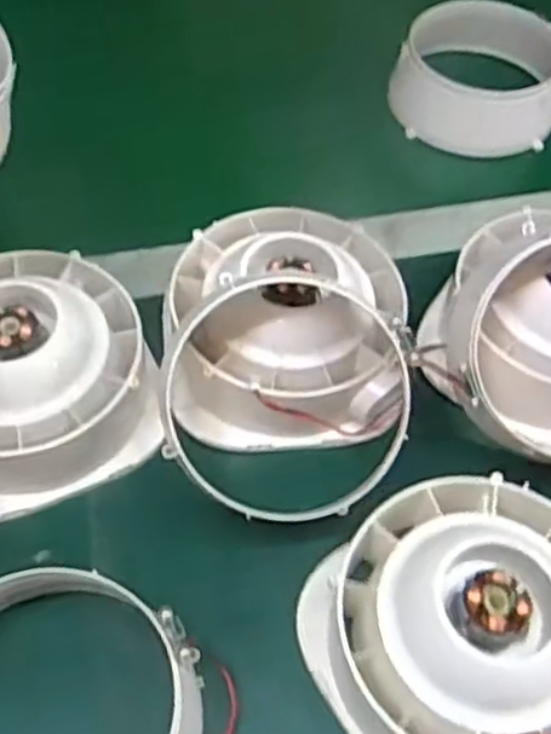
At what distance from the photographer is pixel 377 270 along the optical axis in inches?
18.84

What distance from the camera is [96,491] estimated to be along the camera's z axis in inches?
17.12

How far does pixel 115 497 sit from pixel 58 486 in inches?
1.18

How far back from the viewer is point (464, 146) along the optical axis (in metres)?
0.604

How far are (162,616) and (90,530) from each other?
8.6cm

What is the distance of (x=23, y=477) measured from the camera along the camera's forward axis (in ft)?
1.397

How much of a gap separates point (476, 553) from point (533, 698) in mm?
60

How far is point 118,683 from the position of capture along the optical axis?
1.256 feet

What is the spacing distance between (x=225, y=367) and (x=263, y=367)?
0.020 m

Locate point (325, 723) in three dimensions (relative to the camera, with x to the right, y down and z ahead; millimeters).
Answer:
(22, 161, 379)

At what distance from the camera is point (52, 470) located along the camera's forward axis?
0.431m

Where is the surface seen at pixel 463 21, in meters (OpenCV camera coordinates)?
(0.145, -0.268, 0.642)

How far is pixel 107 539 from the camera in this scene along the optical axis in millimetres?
427

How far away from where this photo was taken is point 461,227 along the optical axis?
0.534 m

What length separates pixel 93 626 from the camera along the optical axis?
390 millimetres

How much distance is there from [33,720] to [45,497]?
108 millimetres

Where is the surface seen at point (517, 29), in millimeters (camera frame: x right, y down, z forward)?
(181, -253, 621)

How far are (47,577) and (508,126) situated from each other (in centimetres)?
44.7
